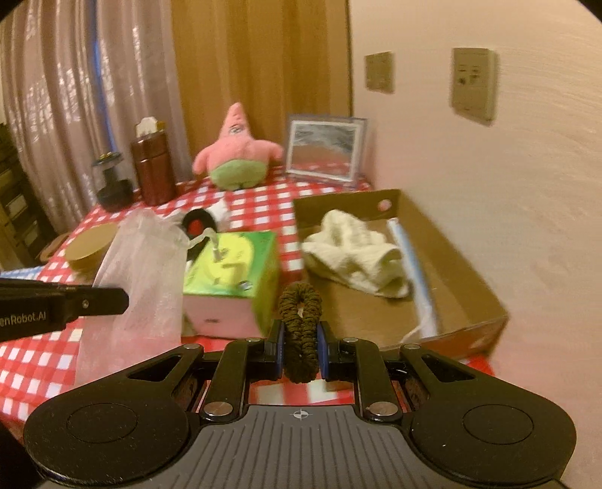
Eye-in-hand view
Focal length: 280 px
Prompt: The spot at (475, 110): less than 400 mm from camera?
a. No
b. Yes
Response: b

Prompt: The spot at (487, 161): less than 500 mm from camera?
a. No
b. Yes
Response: b

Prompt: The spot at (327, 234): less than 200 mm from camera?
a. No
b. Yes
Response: a

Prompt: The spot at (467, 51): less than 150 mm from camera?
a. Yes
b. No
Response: b

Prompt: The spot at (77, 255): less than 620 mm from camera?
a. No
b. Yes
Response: b

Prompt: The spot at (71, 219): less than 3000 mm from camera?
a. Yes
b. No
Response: a

